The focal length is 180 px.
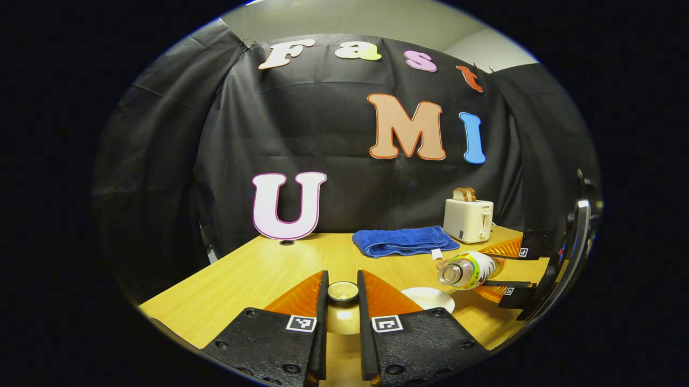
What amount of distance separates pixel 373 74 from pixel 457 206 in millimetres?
804

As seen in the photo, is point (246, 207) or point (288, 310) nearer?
point (288, 310)

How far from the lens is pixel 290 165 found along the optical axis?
2.314ft

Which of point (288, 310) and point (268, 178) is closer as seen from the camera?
point (288, 310)

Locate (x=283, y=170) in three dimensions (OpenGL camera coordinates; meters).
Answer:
(-0.268, 0.129, -0.703)

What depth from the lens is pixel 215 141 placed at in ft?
1.816

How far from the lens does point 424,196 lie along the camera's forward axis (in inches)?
29.48

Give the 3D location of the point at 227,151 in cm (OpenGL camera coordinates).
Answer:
(-51.0, 22.0, -59.9)

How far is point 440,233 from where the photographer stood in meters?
0.591

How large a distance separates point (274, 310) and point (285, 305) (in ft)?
0.033

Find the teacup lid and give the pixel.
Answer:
[343, 292]

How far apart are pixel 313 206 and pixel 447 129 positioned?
0.773 meters

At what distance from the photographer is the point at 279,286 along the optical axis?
0.900 feet

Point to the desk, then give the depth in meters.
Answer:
(253, 274), 0.307 meters

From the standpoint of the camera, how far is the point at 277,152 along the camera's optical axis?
2.264 feet

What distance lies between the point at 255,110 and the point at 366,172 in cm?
62.4

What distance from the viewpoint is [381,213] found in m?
0.750

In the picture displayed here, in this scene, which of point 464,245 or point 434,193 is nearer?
point 464,245

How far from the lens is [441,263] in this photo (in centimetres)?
37.5
